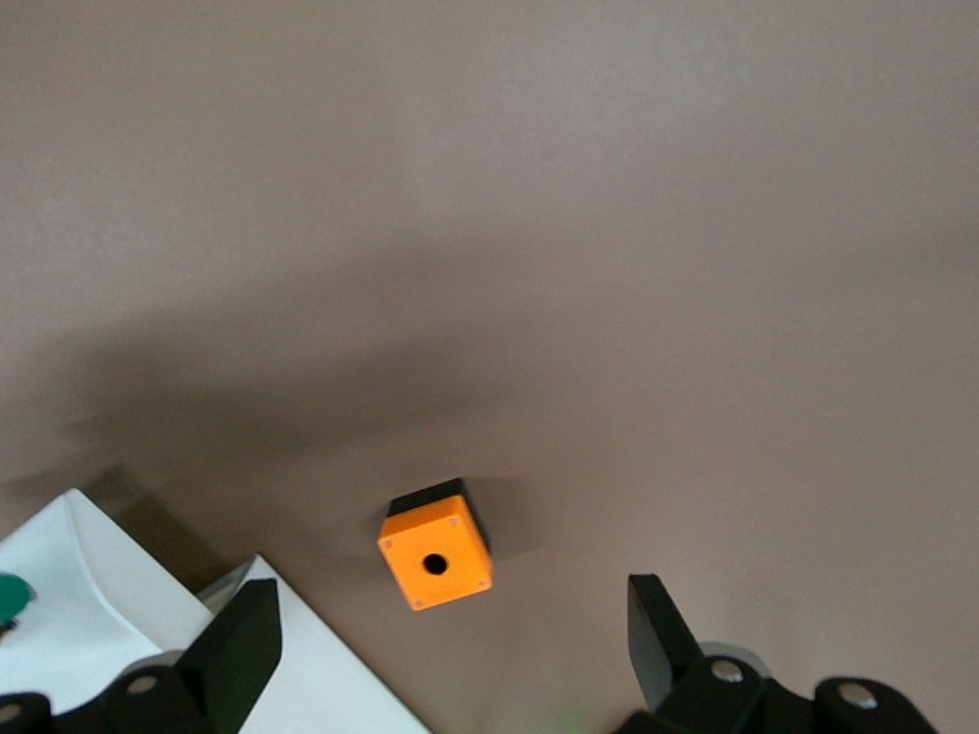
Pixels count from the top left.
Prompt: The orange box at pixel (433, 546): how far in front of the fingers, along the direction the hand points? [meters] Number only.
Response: 0.312

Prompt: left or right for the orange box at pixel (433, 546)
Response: left

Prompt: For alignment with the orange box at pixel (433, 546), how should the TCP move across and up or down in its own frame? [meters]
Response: left: 0.035 and down: 0.123

